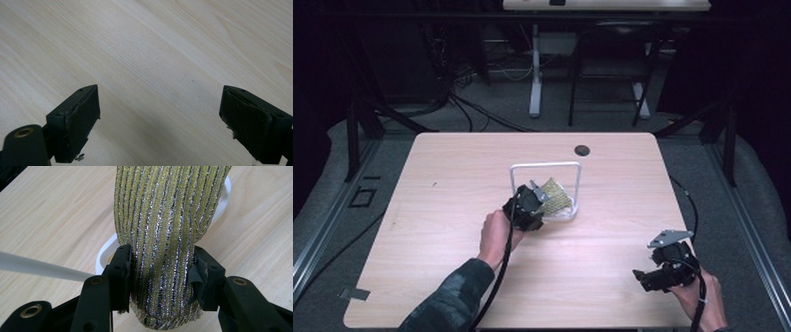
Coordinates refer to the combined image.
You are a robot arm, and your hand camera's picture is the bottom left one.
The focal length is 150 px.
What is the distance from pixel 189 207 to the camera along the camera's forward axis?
79mm

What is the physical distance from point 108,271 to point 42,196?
25.6cm

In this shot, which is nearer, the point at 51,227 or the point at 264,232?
the point at 264,232

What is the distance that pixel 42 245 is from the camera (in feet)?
0.719

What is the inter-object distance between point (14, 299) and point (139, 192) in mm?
237

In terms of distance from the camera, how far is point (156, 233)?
0.263 feet

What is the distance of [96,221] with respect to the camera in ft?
0.673

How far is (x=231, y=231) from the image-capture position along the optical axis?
0.154m

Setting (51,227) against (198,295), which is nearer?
(198,295)

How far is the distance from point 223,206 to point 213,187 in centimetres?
7.9

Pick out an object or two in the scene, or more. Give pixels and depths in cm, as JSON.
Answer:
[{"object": "stand", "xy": [103, 252], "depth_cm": 16.0}]

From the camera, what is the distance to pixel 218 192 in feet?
0.264

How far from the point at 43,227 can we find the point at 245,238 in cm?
27.0

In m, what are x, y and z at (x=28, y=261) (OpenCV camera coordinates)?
(-0.058, 0.006, 0.073)

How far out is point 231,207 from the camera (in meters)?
0.162

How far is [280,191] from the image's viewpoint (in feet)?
0.503

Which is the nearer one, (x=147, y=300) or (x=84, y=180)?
(x=147, y=300)

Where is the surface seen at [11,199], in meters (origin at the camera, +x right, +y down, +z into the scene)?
(-0.246, -0.090, 0.272)
